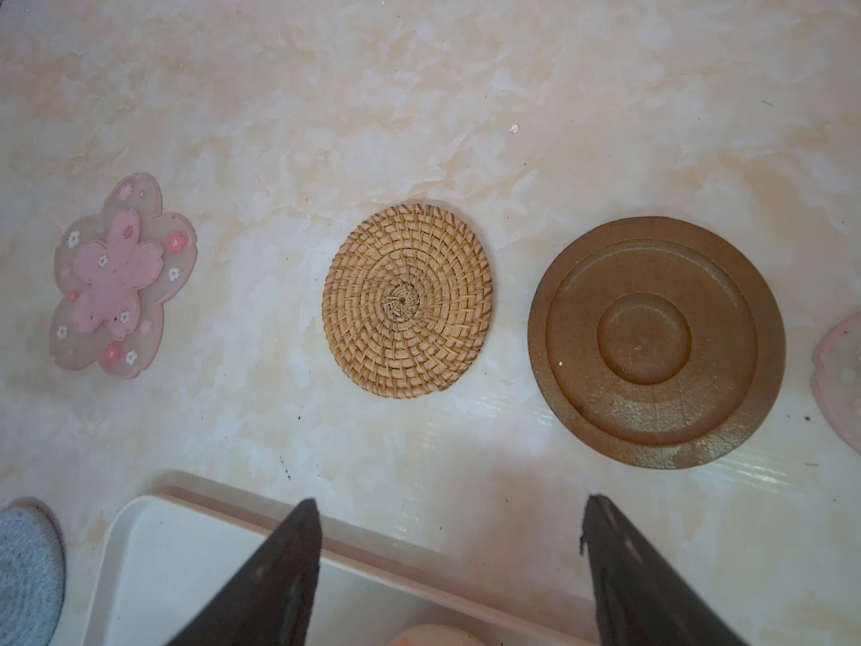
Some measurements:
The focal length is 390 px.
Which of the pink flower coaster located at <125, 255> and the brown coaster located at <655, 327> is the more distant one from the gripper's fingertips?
the pink flower coaster
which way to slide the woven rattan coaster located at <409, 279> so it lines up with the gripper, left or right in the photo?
right
